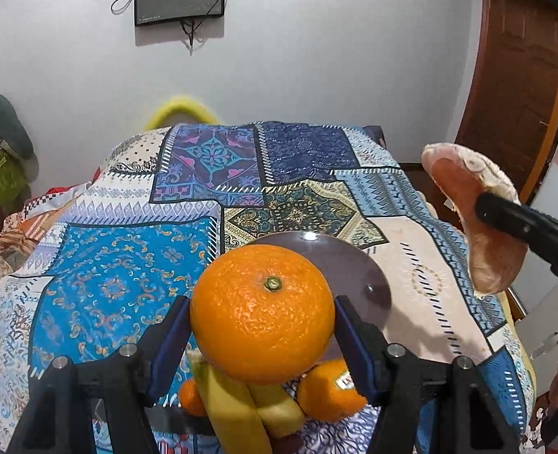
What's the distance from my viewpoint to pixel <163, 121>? 1.065 metres
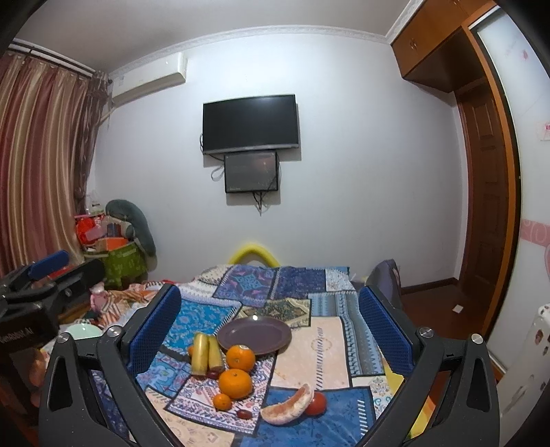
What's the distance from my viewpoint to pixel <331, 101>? 1.418 metres
